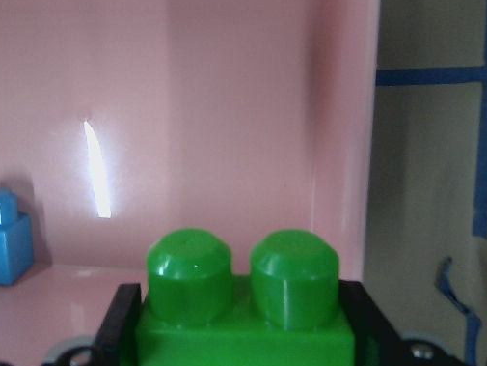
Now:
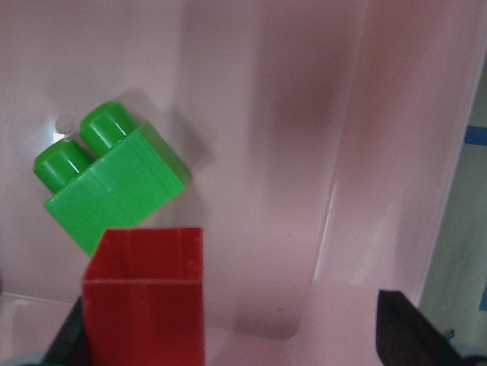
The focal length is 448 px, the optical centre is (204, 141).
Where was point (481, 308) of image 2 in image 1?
[474, 234]
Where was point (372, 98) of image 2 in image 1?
[332, 53]
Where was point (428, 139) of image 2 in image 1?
[360, 73]
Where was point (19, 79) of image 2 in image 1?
[44, 82]
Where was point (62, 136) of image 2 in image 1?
[83, 124]
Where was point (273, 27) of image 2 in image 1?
[244, 7]
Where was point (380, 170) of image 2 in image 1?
[340, 111]
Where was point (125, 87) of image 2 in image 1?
[129, 76]
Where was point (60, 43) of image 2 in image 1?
[72, 48]
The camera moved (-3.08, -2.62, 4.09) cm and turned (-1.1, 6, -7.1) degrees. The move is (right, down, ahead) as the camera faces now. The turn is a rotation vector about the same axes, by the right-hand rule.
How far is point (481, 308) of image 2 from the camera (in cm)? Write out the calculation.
Match in image 1: (474, 234)
Lens distortion: small
Corrected for the turn = (474, 234) rotated by (1.1, -6, 7.1) degrees = (401, 248)
Disparity in x = 401 - 481 = -80 px
Pixels from centre = 401 - 204 = 197 px
Depth = (focal length * move right - pixels from centre * move ahead) / disparity = (448 * (-3.08) - 197 * 4.09) / (-80) = (-1379.84 - 805.73) / (-80) = -2185.57 / (-80) = 27.3 cm
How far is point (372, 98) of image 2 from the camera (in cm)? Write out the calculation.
Match in image 1: (332, 53)
Lens distortion: small
Corrected for the turn = (332, 53) rotated by (1.1, -6, 7.1) degrees = (293, 60)
Disparity in x = 293 - 372 = -79 px
Pixels from centre = 293 - 204 = 89 px
Depth = (focal length * move right - pixels from centre * move ahead) / disparity = (448 * (-3.08) - 89 * 4.09) / (-79) = (-1379.84 - 364.01) / (-79) = -1743.85 / (-79) = 22.1 cm
